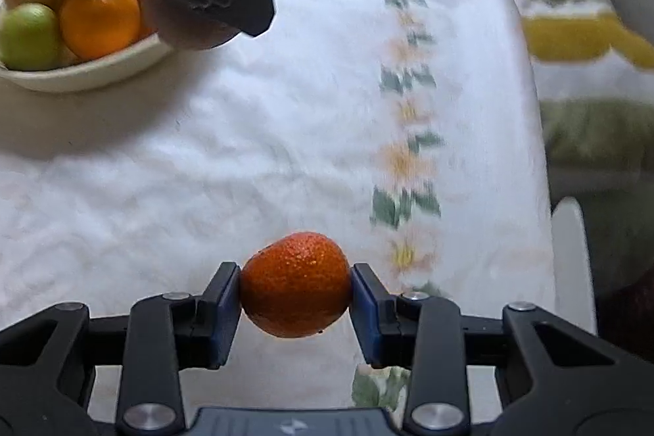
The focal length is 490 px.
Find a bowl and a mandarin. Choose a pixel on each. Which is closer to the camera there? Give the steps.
Bowl: pixel (74, 75), depth ≈ 27.5 cm
Mandarin: pixel (294, 286), depth ≈ 12.3 cm
Depths: 12.3 < 27.5
Answer: mandarin
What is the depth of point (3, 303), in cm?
21.3
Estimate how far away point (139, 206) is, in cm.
25.0
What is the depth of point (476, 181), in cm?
24.9
